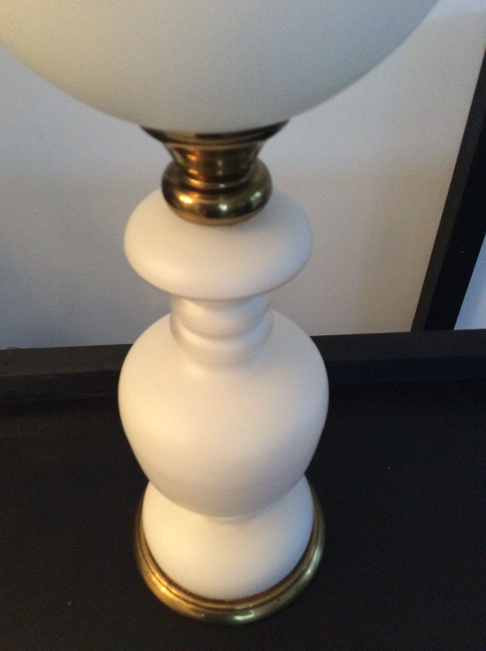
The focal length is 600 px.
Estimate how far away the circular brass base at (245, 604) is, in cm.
56.3
